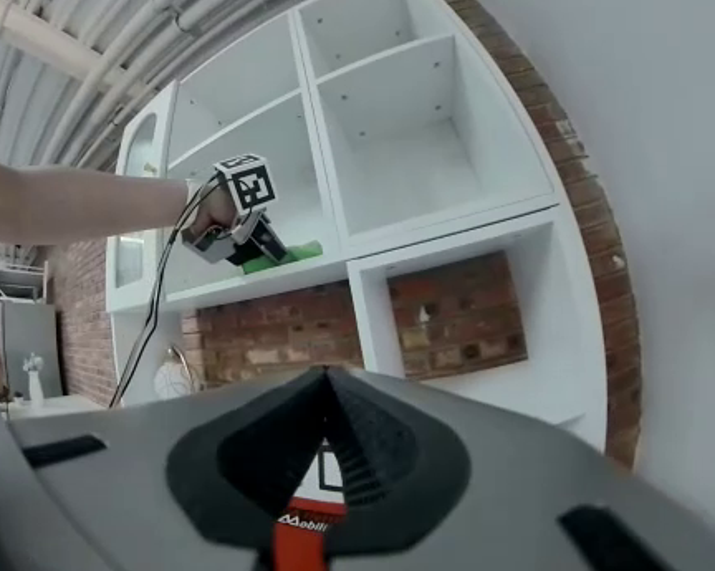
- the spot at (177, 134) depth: 492 millimetres
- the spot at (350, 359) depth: 656 millimetres
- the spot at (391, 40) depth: 512 millimetres
